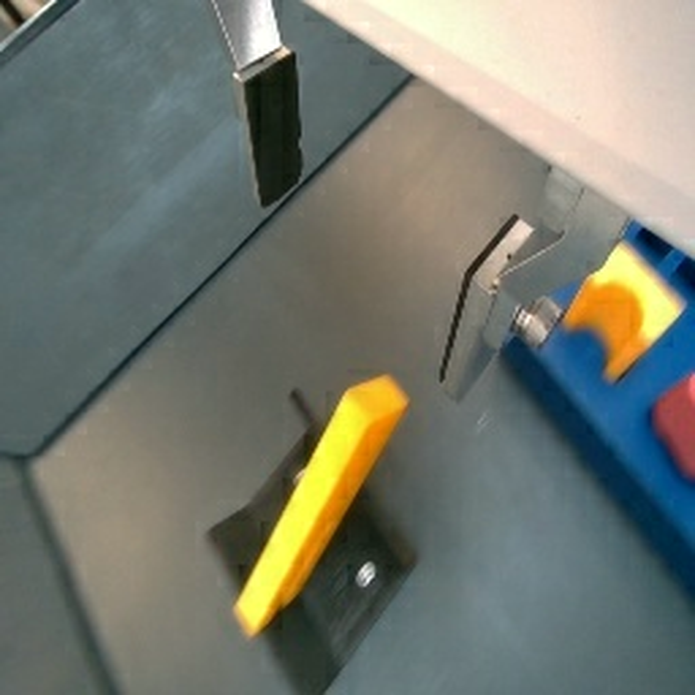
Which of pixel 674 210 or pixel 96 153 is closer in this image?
pixel 674 210

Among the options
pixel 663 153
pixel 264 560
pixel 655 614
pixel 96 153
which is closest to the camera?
pixel 663 153

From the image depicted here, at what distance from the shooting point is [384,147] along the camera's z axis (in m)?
0.446

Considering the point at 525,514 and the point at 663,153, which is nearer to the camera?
the point at 663,153

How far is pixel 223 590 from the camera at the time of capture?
1.117 ft

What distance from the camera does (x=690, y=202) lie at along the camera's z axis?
64mm

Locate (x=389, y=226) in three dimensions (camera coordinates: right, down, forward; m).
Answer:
(0.049, -0.089, 0.417)

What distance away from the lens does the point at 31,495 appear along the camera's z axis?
38.6 cm

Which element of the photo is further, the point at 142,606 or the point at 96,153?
the point at 96,153

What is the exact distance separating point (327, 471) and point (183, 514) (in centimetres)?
18.6

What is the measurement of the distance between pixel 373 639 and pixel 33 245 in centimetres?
37.9

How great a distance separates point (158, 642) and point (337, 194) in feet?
1.129

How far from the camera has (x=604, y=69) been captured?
64mm

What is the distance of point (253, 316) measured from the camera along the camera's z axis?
16.15 inches

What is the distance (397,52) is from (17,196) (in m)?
0.401

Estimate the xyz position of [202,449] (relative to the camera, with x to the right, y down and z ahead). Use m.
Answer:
(-0.123, 0.068, 0.378)

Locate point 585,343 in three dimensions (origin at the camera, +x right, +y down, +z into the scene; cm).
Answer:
(17.9, -0.2, 30.6)

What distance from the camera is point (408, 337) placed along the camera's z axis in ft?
1.249

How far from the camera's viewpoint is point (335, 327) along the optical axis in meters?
0.394

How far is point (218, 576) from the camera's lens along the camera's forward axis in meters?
0.344

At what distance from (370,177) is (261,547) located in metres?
0.286

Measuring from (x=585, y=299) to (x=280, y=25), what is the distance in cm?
33.2

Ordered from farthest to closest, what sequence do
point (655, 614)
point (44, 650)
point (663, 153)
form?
point (44, 650), point (655, 614), point (663, 153)
